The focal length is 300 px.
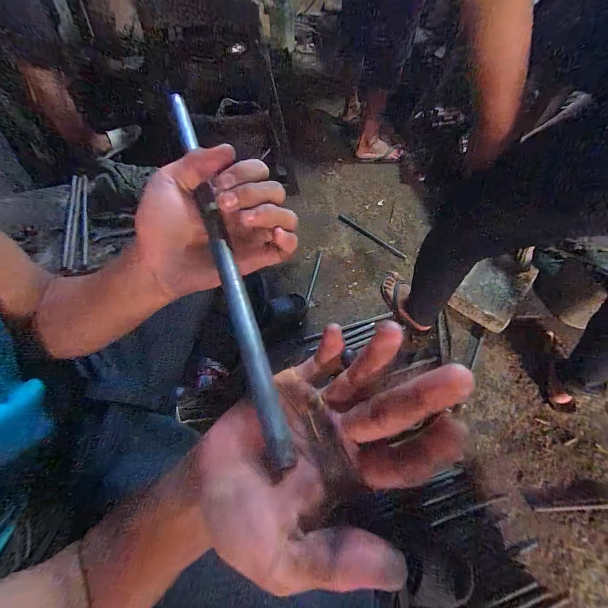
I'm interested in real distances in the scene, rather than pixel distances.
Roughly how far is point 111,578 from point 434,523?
2.482 feet

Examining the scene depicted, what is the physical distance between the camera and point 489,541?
0.71 metres

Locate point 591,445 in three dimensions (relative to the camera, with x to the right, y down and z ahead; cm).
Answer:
(86.6, 42.6, 89.2)

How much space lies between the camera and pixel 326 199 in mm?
1331

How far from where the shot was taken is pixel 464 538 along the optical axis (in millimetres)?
706

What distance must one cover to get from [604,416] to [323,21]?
8.928 ft

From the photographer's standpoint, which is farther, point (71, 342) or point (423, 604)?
point (423, 604)

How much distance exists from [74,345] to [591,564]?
125.1 centimetres

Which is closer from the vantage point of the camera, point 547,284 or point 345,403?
point 345,403

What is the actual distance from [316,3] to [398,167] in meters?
1.54

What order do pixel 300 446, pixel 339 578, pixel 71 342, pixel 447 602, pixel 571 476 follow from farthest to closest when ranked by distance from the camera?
pixel 571 476
pixel 447 602
pixel 71 342
pixel 300 446
pixel 339 578

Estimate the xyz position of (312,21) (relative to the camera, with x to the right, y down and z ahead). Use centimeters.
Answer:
(6.0, -197.6, 207.3)

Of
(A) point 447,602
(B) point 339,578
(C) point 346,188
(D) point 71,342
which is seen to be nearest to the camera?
(B) point 339,578

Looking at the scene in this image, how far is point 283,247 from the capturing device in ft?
0.76

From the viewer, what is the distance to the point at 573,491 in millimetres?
832

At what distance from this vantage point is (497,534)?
0.73m

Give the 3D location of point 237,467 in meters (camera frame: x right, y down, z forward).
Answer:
(-0.039, 0.095, 0.173)

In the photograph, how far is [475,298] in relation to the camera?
1.03 metres

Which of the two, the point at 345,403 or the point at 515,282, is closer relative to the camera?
the point at 345,403

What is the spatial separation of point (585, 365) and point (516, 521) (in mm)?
518

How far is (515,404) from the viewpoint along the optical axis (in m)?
0.94

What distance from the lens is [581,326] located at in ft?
3.26

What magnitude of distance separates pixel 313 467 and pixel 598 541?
1132 millimetres
